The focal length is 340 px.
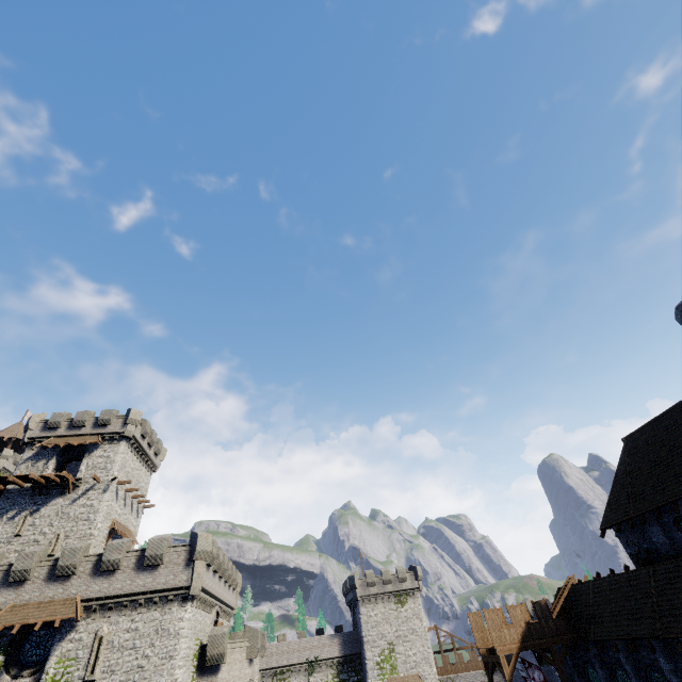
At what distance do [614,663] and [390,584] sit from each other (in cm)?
3669

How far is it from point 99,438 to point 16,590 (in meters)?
15.0

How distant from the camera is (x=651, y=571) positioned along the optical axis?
839 inches

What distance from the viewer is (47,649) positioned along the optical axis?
76.5 feet

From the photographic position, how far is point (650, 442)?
81.4 ft

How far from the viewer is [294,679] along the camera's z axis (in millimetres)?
47812

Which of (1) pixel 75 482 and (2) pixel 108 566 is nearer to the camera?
(2) pixel 108 566

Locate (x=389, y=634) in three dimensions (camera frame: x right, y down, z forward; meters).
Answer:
(7.06, 42.78, 49.69)

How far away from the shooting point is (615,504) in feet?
84.0

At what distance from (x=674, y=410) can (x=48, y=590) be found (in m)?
46.2

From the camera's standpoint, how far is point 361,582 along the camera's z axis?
174 ft

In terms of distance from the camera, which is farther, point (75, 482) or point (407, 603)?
point (407, 603)

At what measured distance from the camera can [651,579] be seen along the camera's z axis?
831 inches

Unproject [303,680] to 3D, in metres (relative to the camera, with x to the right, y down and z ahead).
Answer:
(-5.30, 47.59, 47.81)

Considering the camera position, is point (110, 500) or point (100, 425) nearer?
point (110, 500)

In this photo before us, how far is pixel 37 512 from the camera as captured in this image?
3266 centimetres

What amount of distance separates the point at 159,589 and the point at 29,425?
25680mm

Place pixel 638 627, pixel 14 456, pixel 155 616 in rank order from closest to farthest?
pixel 638 627
pixel 155 616
pixel 14 456

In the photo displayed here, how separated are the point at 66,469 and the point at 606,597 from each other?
53.7 m

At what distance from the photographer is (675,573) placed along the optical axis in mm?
19828

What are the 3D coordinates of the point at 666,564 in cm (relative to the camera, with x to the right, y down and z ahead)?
(1968, 1349, 2061)

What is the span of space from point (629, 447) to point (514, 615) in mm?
15501

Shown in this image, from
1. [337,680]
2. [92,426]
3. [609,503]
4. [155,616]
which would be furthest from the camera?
[337,680]
